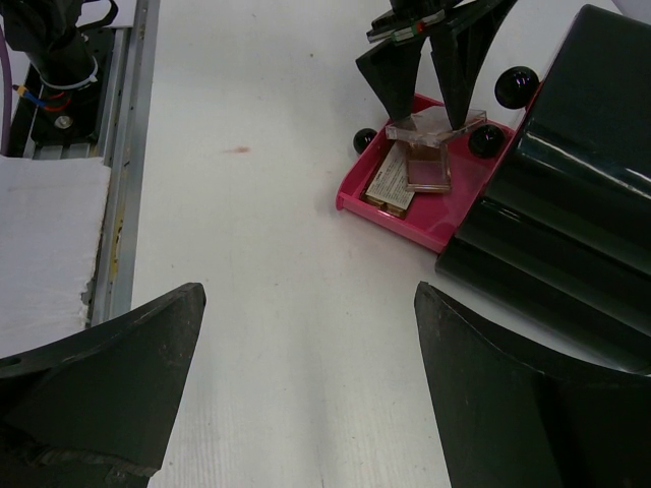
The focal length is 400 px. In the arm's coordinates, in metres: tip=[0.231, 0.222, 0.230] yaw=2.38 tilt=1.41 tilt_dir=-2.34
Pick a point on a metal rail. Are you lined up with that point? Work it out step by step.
Metal rail: at (127, 153)
Going straight down, the gripper lands at: (300, 395)
Gap right in the picture ≈ -0.207 m
Gap up in the picture ≈ 0.259 m
Picture right, in the arm's axes = (cos(yaw), sin(yaw)) = (cos(2.38), sin(2.38)) = (-0.724, 0.690)
Picture up, in the arm's axes = (-sin(yaw), cos(yaw)) = (-0.690, -0.724)
Move = gap right × picture right + gap up × picture up = -0.207 × (-0.724, 0.690) + 0.259 × (-0.690, -0.724) = (-0.029, -0.330) m
Target = tip + move = (0.231, 0.222) + (-0.029, -0.330) = (0.202, -0.108) m
Length of the move = √((-0.029)² + (-0.330)²) = 0.331 m
Lined up (within 0.02 m)? 0.331 ≥ 0.02, so no
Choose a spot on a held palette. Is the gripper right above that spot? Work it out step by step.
Held palette: at (432, 126)
Going straight down, the gripper lands at: (300, 395)
Gap right in the picture ≈ 0.115 m
Gap up in the picture ≈ 0.233 m
Picture right, in the arm's axes = (cos(yaw), sin(yaw)) = (cos(2.38), sin(2.38)) = (-0.724, 0.690)
Picture up, in the arm's axes = (-sin(yaw), cos(yaw)) = (-0.690, -0.724)
Move = gap right × picture right + gap up × picture up = 0.115 × (-0.724, 0.690) + 0.233 × (-0.690, -0.724) = (-0.244, -0.089) m
Target = tip + move = (0.231, 0.222) + (-0.244, -0.089) = (-0.013, 0.133) m
Length of the move = √((-0.244)² + (-0.089)²) = 0.260 m
Lined up (within 0.02 m)? 0.260 ≥ 0.02, so no
